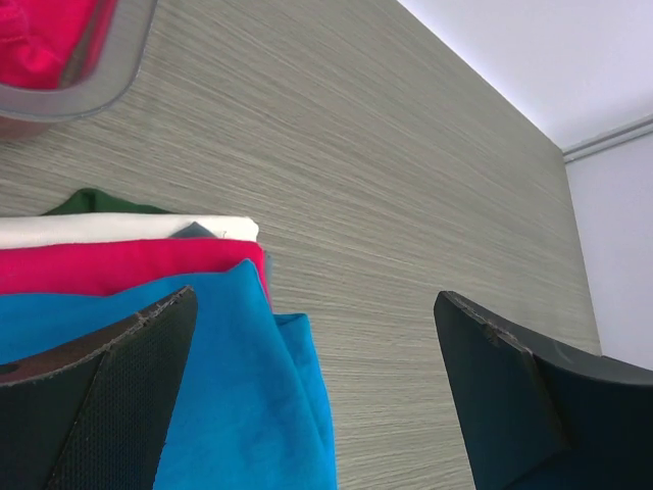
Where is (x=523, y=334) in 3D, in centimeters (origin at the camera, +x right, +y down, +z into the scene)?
(4.8, 2.1, 9.8)

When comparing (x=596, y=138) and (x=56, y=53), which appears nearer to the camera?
(x=56, y=53)

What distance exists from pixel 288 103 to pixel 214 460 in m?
0.282

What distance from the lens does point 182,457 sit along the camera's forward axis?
157 mm

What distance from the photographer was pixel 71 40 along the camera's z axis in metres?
0.175

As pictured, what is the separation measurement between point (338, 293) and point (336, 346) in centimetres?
4.3

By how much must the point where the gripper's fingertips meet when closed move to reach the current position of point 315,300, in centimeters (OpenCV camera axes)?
(-0.6, 2.4, 16.6)

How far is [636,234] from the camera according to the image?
75.4cm

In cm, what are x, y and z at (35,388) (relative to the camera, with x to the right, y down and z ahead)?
(-4.7, 2.3, 6.4)

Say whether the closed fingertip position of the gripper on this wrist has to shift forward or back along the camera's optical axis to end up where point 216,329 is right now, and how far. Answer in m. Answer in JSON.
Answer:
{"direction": "forward", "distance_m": 0.034}

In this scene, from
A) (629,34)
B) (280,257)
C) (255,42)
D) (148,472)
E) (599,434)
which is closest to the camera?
(599,434)

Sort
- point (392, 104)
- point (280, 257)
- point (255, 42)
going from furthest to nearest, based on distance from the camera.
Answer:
point (392, 104), point (255, 42), point (280, 257)

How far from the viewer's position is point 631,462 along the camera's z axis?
0.060 meters

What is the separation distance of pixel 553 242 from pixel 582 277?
12.1 centimetres

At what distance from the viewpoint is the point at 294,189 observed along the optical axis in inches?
12.96

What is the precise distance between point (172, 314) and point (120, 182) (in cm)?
15.1

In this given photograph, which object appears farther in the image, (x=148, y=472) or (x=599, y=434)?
(x=148, y=472)

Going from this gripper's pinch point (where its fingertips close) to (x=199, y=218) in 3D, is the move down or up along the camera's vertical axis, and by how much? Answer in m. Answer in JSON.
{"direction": "up", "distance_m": 0.035}

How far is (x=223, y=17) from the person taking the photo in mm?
324

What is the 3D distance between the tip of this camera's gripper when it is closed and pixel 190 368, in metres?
0.070

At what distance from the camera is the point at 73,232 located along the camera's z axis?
0.627 feet

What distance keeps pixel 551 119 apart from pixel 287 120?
2.144 ft

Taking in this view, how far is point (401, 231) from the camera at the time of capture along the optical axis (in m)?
0.410

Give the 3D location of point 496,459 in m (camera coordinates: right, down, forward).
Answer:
(0.042, 0.053, 0.099)

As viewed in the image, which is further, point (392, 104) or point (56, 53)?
point (392, 104)

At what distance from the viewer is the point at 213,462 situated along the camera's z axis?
0.162m

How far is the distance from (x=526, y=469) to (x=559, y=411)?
0.021 meters
